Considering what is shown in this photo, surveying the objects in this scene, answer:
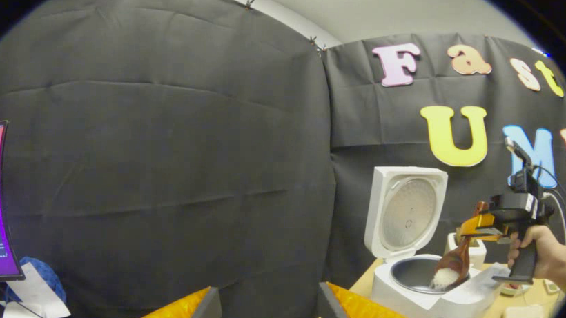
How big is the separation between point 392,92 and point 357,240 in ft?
3.167

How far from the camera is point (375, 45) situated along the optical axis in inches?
47.19

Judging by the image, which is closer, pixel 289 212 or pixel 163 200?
pixel 163 200

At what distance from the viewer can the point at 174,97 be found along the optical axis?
65.9 centimetres

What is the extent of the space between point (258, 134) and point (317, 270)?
2.933ft

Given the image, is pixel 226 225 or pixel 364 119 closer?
pixel 226 225

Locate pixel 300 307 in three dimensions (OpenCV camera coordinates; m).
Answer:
(0.121, 0.923, 0.956)

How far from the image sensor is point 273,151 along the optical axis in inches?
37.64

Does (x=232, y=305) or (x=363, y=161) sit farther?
(x=363, y=161)

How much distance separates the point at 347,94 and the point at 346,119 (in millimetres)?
195

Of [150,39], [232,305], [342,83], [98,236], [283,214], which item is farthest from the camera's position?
[342,83]

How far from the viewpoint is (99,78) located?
461 millimetres

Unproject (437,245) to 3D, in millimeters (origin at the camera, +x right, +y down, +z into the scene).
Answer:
(756, 423, 787)

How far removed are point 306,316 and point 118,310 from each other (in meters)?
1.046

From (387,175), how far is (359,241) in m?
0.768

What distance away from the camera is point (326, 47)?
1.546m

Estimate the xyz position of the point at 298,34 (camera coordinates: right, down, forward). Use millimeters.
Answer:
(128, -994, 1303)

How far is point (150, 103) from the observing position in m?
0.592

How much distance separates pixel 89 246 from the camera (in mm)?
398

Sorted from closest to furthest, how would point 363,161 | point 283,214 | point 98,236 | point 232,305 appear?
point 98,236
point 232,305
point 283,214
point 363,161

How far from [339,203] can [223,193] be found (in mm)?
708

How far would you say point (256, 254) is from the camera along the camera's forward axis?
0.813 meters

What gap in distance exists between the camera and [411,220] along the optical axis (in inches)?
20.89
